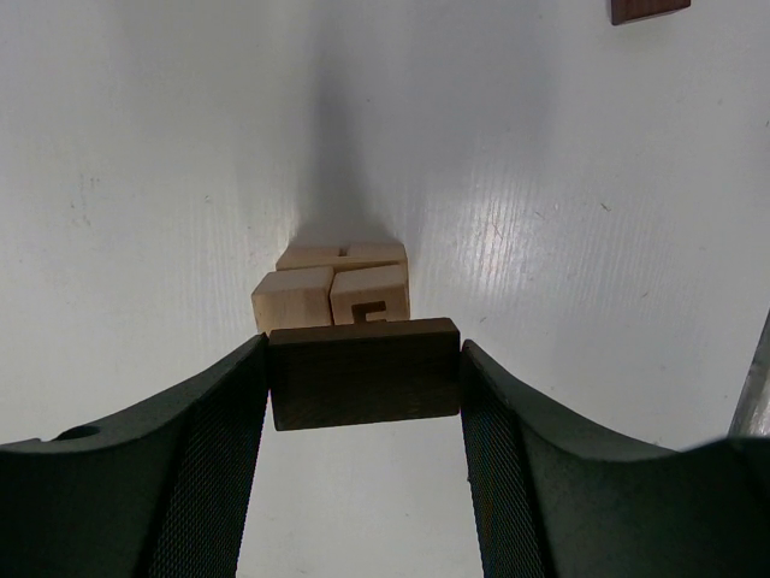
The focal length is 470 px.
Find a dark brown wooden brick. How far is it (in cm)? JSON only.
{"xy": [367, 372], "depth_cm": 14.4}
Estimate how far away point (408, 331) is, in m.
0.14
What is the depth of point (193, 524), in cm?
8.8
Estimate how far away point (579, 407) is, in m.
0.29
